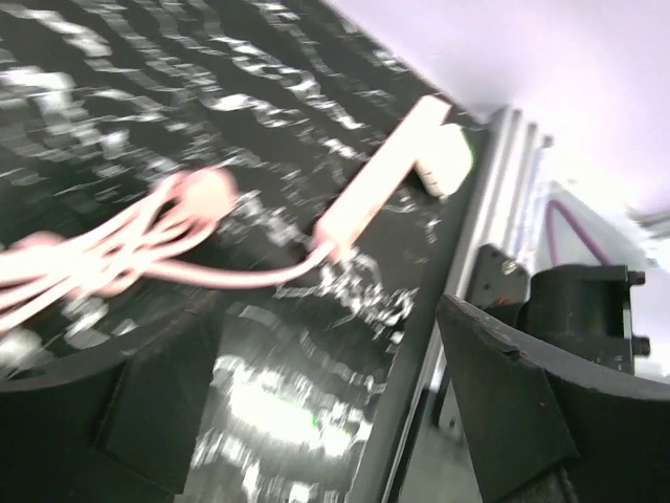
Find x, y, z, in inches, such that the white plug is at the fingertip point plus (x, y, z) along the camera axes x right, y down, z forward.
(4.4, -4.3, 10.5)
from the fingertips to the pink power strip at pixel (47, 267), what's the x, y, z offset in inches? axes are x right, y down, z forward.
(-6.7, -0.5, 3.6)
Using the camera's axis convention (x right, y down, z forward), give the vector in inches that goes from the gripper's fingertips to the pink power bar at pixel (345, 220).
(0.4, -1.9, 7.0)
